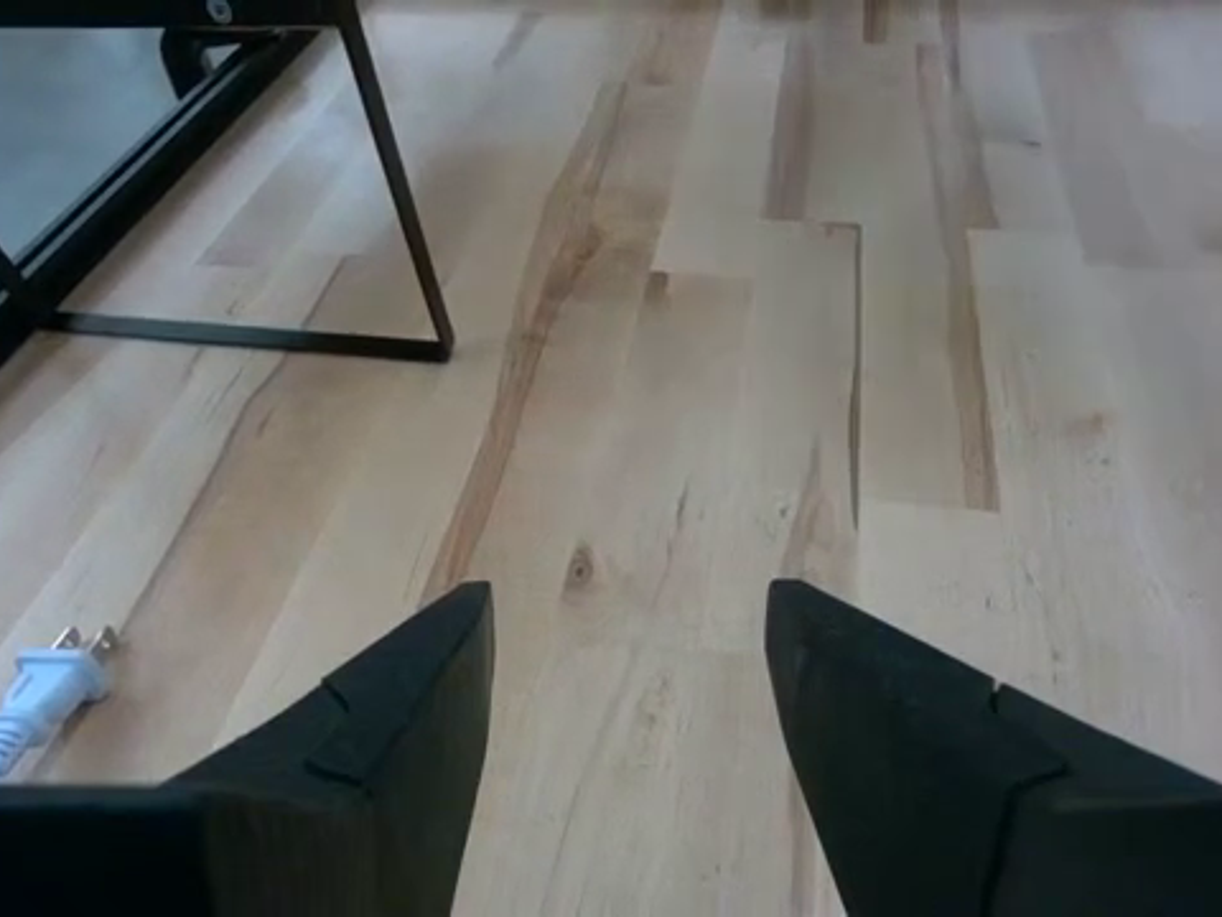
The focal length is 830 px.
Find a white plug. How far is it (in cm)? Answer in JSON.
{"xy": [62, 678], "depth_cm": 23.4}
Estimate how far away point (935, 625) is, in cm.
23.7
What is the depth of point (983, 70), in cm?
44.1
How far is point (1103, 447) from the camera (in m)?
0.272
